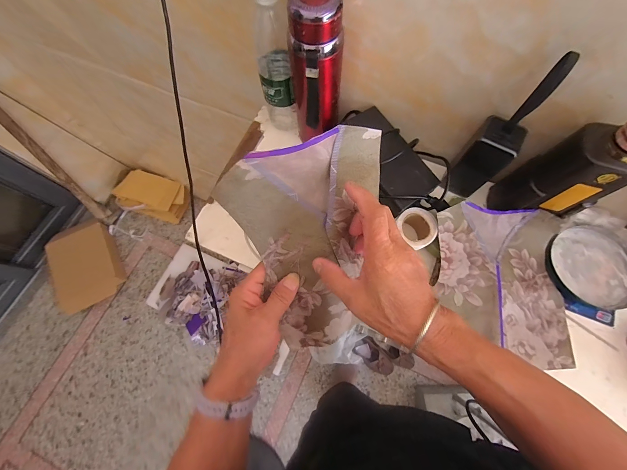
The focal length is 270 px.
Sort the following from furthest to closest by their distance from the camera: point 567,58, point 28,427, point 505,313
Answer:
point 28,427 > point 505,313 > point 567,58

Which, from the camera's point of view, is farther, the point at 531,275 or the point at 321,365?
the point at 321,365

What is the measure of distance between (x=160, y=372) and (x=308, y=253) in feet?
3.996

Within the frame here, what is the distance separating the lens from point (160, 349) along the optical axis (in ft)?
3.896

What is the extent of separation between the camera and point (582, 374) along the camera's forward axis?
374mm

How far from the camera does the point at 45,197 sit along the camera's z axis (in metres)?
1.202

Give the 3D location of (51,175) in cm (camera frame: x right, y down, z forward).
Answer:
(-99.6, -22.8, 101.8)

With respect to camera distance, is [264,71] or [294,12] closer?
[294,12]

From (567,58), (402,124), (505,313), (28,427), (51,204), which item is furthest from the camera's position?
(51,204)

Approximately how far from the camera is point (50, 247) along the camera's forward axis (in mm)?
1175

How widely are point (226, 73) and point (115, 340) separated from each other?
4.092 feet

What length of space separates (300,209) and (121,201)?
133.2 centimetres

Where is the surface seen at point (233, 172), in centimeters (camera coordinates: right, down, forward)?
(-7.0, -5.5, 23.5)

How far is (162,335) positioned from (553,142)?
1.422 m

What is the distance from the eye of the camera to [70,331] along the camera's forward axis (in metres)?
1.180

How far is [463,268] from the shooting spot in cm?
39.8

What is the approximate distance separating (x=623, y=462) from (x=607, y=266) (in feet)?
1.098

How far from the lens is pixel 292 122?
0.506 metres

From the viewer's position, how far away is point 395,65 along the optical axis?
0.369m

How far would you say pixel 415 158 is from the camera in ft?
1.371

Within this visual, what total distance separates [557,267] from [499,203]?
0.129 m

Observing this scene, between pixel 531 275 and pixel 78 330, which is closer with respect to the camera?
pixel 531 275

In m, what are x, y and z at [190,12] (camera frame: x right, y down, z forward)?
(-0.203, -0.369, 0.444)
